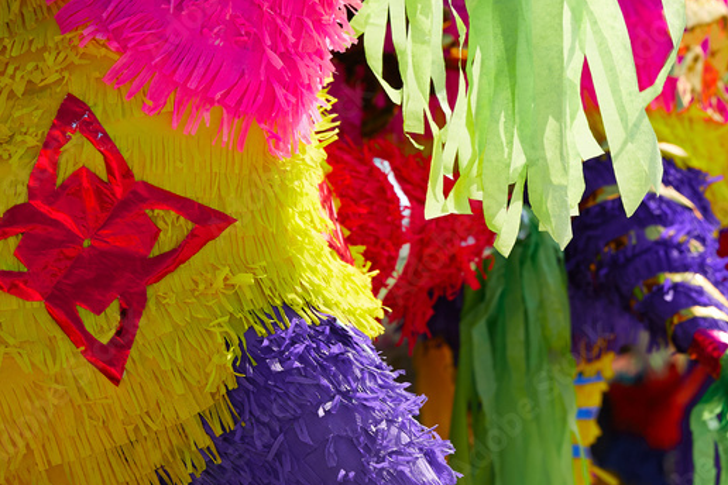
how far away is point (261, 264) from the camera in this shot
105.1 cm.

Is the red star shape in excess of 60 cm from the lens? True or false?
True.

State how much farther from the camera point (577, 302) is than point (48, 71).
34.0 cm.

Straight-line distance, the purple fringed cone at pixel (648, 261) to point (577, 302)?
9.2 cm.

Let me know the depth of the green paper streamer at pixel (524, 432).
130.7 cm.

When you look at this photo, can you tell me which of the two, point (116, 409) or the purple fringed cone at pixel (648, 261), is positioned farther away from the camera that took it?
The purple fringed cone at pixel (648, 261).

